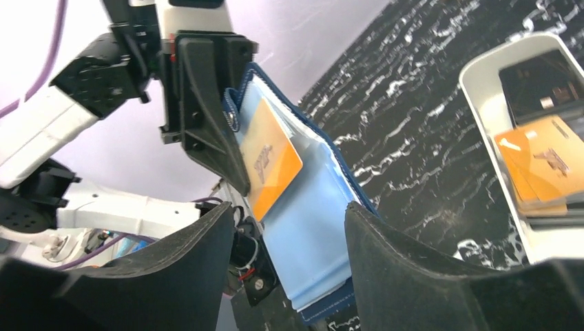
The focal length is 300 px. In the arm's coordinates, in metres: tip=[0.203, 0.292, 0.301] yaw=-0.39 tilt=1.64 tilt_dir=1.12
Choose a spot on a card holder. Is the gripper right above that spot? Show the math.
Card holder: at (303, 221)
Where the gripper would land: (330, 242)
Offset right in the image ≈ -0.016 m
Offset up in the image ≈ 0.020 m
Image right, in the arm's axes = (cos(yaw), sin(yaw)) = (cos(-0.39), sin(-0.39)) = (0.925, -0.380)
Image up, in the arm's axes = (-sin(yaw), cos(yaw)) = (0.380, 0.925)
Move = offset right × image right + offset up × image up = -0.016 × (0.925, -0.380) + 0.020 × (0.380, 0.925) = (-0.007, 0.025) m
New position = tip + move = (0.203, 0.292) + (-0.007, 0.025) = (0.196, 0.317) m
Distance to move = √((-0.007)² + 0.025²) = 0.026 m
Lined up (within 0.02 m)? 0.026 ≥ 0.02, so no
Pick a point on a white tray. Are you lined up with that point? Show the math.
White tray: at (558, 243)
Where the gripper would land: (330, 242)
Offset right in the image ≈ 0.121 m
Offset up in the image ≈ 0.059 m
Image right, in the arm's axes = (cos(yaw), sin(yaw)) = (cos(-0.39), sin(-0.39)) = (0.925, -0.380)
Image up, in the arm's axes = (-sin(yaw), cos(yaw)) = (0.380, 0.925)
Move = offset right × image right + offset up × image up = 0.121 × (0.925, -0.380) + 0.059 × (0.380, 0.925) = (0.134, 0.009) m
New position = tip + move = (0.203, 0.292) + (0.134, 0.009) = (0.337, 0.301) m
Distance to move = √(0.134² + 0.009²) = 0.134 m
Lined up (within 0.02 m)? 0.134 ≥ 0.02, so no
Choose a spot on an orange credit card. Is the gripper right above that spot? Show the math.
Orange credit card: at (273, 161)
Where the gripper would land: (330, 242)
Offset right in the image ≈ -0.014 m
Offset up in the image ≈ 0.047 m
Image right, in the arm's axes = (cos(yaw), sin(yaw)) = (cos(-0.39), sin(-0.39)) = (0.925, -0.380)
Image up, in the arm's axes = (-sin(yaw), cos(yaw)) = (0.380, 0.925)
Move = offset right × image right + offset up × image up = -0.014 × (0.925, -0.380) + 0.047 × (0.380, 0.925) = (0.005, 0.049) m
New position = tip + move = (0.203, 0.292) + (0.005, 0.049) = (0.208, 0.341) m
Distance to move = √(0.005² + 0.049²) = 0.049 m
Lined up (within 0.02 m)? 0.049 ≥ 0.02, so no
